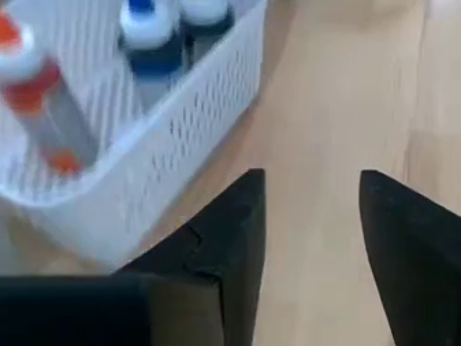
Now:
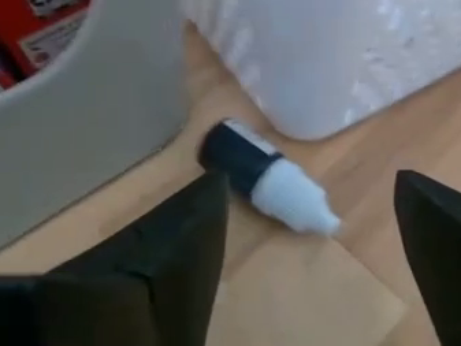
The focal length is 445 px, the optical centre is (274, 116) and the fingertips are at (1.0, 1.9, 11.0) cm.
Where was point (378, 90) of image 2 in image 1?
[147, 216]
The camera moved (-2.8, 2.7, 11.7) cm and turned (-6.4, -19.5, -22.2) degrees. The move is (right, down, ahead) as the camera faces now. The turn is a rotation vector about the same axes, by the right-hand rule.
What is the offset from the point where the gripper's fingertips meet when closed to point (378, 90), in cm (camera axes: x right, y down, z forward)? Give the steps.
Match in image 1: (147, 216)
Lens distortion: small
Without the rotation = (147, 216) rotated by (6.4, 19.5, 22.2) degrees = (282, 139)
Parallax in x = 282 - 378 = -96 px
Pixels from centre = 282 - 274 = 8 px
Depth = (focal length · move right - pixels from centre · move ahead) / parallax = (445 · (-2.8) - 8 · 11.7) / (-96) = (-1246 - 93.6) / (-96) = -1339.6 / (-96) = 14.0 cm
Right of the camera = (x - centre x) · depth / focal length = (378 - 274) · 14.0 / 445 = 3.3 cm
Down from the camera = (y - centre y) · depth / focal length = (90 - 116) · 14.0 / 445 = -0.8 cm
From the fingertips = (right, down, depth) - fingertips = (3.3, -0.8, 14.0) - (1.0, 1.9, 11.0) = (2.3, -2.7, 3.0) cm
Between the fingers? no
